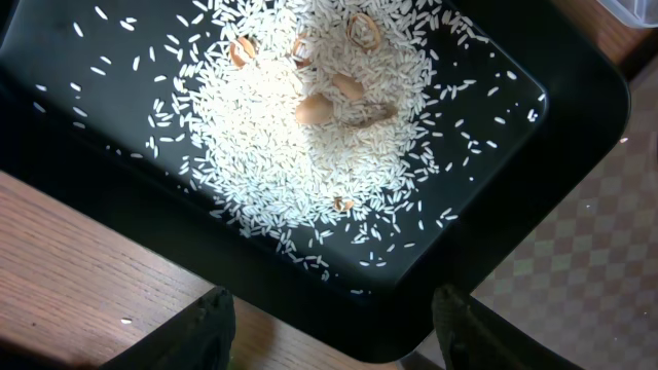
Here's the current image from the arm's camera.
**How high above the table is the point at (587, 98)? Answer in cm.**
~2 cm.

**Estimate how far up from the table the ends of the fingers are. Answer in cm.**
~10 cm.

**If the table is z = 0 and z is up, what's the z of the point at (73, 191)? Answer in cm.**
~3 cm.

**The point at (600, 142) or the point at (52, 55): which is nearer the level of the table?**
The point at (52, 55).

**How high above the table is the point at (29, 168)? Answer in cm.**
~3 cm.

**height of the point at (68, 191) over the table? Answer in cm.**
~3 cm.

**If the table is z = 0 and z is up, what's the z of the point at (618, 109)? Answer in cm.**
~4 cm.

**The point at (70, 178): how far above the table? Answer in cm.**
~3 cm.

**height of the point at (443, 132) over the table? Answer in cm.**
~0 cm.

